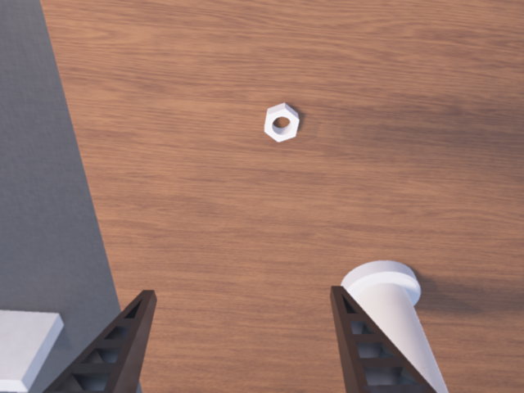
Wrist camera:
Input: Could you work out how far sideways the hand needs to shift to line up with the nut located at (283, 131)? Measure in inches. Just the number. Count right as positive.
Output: 1.1
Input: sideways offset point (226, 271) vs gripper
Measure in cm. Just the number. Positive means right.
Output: -3.3
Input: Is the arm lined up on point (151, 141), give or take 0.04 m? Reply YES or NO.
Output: NO.
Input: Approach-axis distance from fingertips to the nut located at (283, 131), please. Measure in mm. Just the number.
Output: 181
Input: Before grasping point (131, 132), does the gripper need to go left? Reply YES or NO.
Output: YES.
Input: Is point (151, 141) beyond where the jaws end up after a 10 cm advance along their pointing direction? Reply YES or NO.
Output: YES.
